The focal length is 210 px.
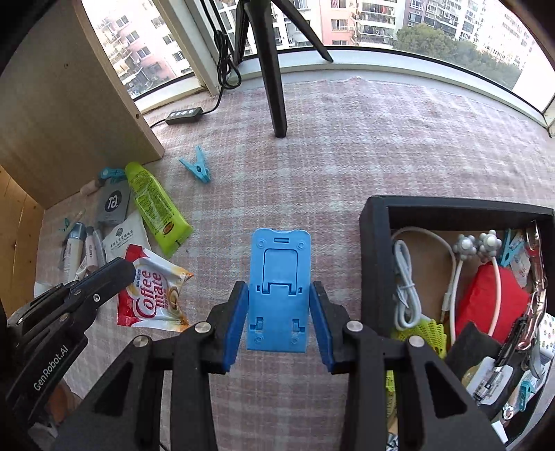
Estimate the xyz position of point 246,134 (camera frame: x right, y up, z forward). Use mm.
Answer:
(-39, 117, 239)

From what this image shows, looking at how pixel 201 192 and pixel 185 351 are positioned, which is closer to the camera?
pixel 185 351

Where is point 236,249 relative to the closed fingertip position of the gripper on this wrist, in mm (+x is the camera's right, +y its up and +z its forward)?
(-41, 18, 71)

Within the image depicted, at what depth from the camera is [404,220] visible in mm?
153

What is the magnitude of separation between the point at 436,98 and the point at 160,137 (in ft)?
1.417

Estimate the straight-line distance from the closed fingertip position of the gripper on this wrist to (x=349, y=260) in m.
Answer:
0.080

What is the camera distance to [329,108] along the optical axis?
0.230 m

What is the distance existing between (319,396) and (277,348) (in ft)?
0.316

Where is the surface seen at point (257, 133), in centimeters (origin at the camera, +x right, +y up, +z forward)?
(-2.4, 11.7, 23.6)

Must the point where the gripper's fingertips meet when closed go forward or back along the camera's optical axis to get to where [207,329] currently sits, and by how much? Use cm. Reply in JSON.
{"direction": "back", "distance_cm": 5.3}

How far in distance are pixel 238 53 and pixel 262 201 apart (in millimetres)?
227

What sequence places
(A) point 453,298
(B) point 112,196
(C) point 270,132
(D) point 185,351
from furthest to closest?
(B) point 112,196 → (C) point 270,132 → (A) point 453,298 → (D) point 185,351

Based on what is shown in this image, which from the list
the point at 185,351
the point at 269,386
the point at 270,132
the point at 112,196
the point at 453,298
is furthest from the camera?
the point at 112,196

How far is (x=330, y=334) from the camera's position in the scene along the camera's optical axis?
7.7cm

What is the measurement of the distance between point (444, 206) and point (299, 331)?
0.466ft

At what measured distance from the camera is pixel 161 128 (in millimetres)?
280

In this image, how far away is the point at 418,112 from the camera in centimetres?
20.9

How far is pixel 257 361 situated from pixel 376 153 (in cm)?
24.0

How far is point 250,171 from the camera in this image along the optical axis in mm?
222

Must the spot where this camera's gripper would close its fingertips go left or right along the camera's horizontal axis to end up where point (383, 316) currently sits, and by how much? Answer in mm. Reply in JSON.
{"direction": "right", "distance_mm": 67}

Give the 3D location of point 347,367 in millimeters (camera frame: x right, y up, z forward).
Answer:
(26, -51, 65)

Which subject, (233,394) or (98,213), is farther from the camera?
(98,213)

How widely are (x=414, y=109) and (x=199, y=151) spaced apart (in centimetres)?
28.9

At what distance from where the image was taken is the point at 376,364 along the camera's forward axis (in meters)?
0.055

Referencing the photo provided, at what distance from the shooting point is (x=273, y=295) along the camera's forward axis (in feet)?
0.396

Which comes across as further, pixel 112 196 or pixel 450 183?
pixel 112 196

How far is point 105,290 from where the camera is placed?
0.323ft
